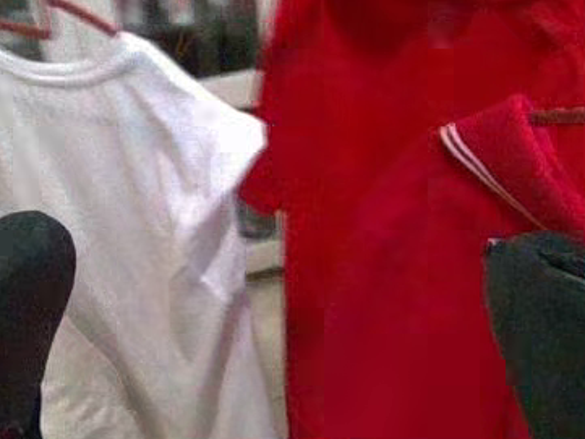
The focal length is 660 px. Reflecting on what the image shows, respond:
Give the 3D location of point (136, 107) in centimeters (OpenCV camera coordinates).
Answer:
(-9.7, -6.9, 40.0)

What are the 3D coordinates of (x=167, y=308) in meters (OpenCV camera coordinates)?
(-0.088, 0.063, 0.461)

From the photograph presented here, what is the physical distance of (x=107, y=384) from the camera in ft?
1.622

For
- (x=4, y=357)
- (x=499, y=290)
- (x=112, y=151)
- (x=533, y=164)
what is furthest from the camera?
(x=112, y=151)

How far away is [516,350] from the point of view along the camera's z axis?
0.318 ft

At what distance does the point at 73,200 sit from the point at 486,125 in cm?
28.5

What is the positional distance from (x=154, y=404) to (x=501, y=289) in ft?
1.587

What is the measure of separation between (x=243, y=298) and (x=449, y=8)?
0.812 feet

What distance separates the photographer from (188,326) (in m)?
0.468

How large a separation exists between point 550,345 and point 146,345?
1.440 ft

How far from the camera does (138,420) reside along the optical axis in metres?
0.544

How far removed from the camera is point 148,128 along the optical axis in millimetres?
401

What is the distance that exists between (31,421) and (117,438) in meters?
0.472

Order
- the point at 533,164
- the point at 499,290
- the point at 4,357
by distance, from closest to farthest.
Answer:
the point at 4,357 → the point at 499,290 → the point at 533,164

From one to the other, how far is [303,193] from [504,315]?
1.704 feet

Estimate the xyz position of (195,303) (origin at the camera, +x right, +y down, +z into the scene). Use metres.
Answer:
(-0.067, 0.058, 0.448)

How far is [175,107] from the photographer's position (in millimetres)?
387

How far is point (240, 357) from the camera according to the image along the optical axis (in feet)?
1.647

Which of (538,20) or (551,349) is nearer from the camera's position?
(551,349)

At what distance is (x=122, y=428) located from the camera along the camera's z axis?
1.707 feet

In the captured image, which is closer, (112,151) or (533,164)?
(533,164)

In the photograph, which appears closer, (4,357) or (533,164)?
(4,357)

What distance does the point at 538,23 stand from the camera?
43.5cm
